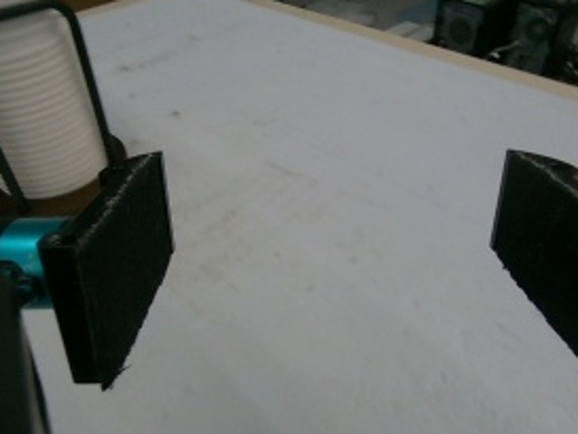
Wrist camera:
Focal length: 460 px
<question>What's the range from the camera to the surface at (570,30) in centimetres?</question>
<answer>163.5 centimeters.</answer>
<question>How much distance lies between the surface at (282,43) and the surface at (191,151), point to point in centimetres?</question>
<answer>22.4 centimeters.</answer>
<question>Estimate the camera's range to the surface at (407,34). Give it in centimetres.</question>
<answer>180.3 centimeters.</answer>
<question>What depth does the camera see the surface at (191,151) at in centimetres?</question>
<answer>35.6 centimeters.</answer>
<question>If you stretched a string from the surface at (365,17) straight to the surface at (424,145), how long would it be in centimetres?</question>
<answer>237.6 centimeters.</answer>
